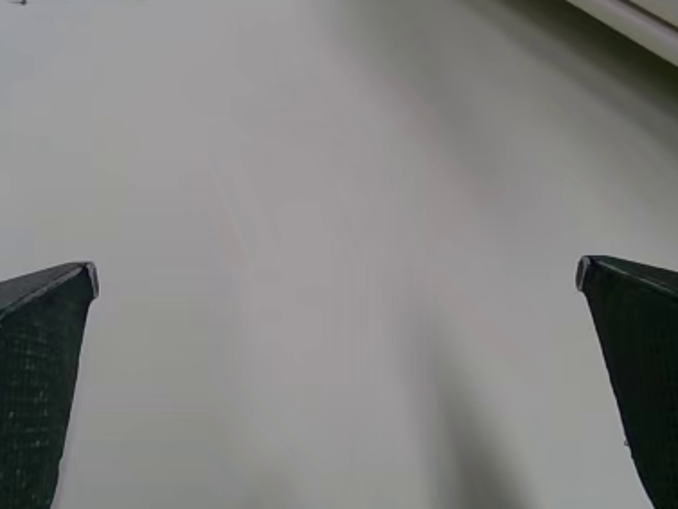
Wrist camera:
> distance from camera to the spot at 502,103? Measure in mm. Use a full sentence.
In this image, the depth of the spot at 502,103 is roughly 228 millimetres.
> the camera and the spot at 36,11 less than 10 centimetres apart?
no
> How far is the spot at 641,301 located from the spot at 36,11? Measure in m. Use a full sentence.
The vector from the spot at 641,301 to the spot at 36,11 has a length of 0.248 metres.
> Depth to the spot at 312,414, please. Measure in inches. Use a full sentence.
The depth of the spot at 312,414 is 5.5 inches.
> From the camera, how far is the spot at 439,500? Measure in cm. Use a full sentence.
The spot at 439,500 is at a depth of 12.7 centimetres.
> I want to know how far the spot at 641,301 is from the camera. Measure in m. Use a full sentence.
In this image, the depth of the spot at 641,301 is roughly 0.089 metres.
